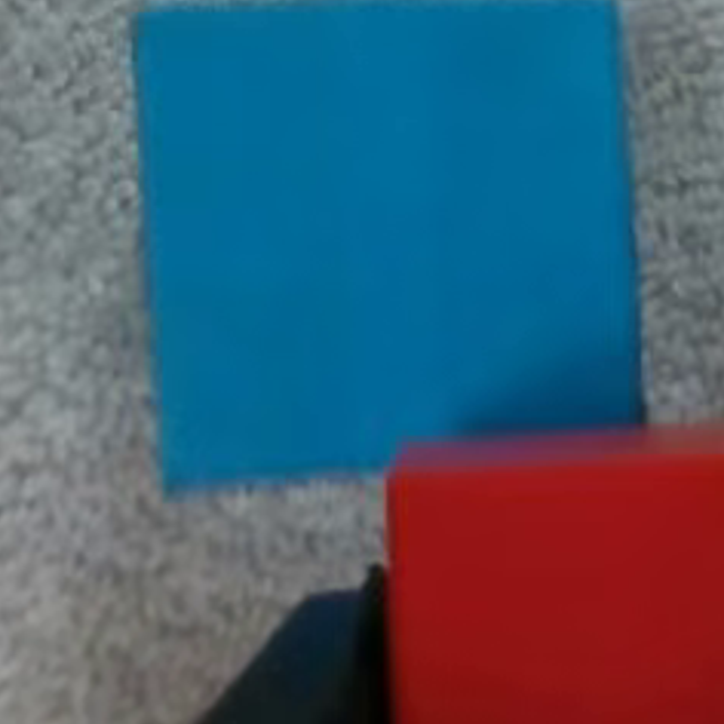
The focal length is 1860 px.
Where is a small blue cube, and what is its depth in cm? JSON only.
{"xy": [391, 182], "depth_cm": 14.8}
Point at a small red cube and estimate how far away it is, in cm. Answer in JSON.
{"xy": [710, 658], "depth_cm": 9.6}
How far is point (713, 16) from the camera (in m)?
0.188
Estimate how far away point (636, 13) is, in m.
0.187
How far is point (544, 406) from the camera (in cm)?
14.6
